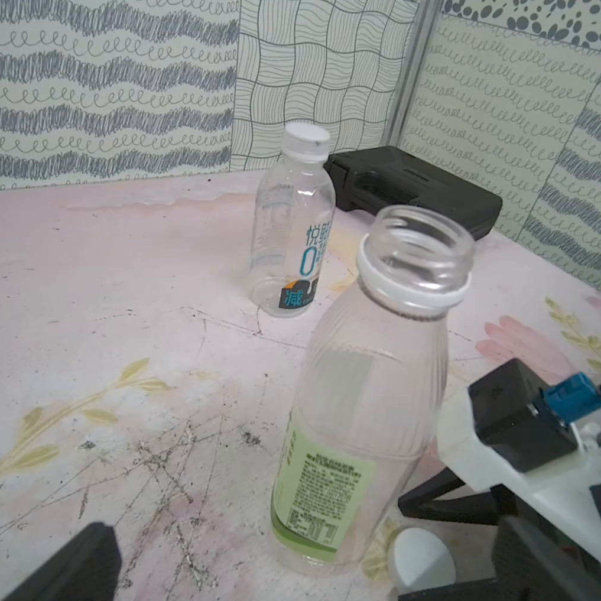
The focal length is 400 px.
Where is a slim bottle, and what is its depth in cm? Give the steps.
Position in the image: (374, 369)
Opposite edges: (300, 374), (438, 408)
Size in pixels = sqrt((438 - 300)**2 + (408 - 374)**2) = 142 px
Actual size ~ 5.7 cm
Depth = focal length * actual size / size in pixels = 400 * 5.7 / 142 = 16.1 cm
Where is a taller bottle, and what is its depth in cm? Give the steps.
Position in the image: (295, 202)
Opposite edges: (255, 212), (331, 226)
Size in pixels = sqrt((331 - 255)**2 + (226 - 212)**2) = 77 px
Actual size ~ 7.0 cm
Depth = focal length * actual size / size in pixels = 400 * 7.0 / 77 = 36.4 cm
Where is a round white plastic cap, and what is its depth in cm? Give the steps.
Position in the image: (421, 564)
Opposite edges: (387, 564), (449, 552)
Size in pixels = sqrt((449 - 387)**2 + (564 - 552)**2) = 63 px
Actual size ~ 4.3 cm
Depth = focal length * actual size / size in pixels = 400 * 4.3 / 63 = 27.3 cm
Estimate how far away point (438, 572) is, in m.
0.25
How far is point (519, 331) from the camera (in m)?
0.47
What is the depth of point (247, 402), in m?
0.32
